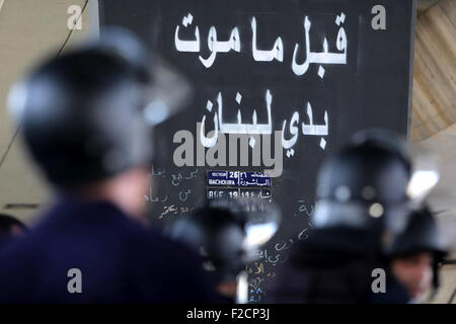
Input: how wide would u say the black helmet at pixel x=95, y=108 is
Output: about 0.8 ft
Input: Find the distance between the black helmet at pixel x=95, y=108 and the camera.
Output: about 7.0 ft
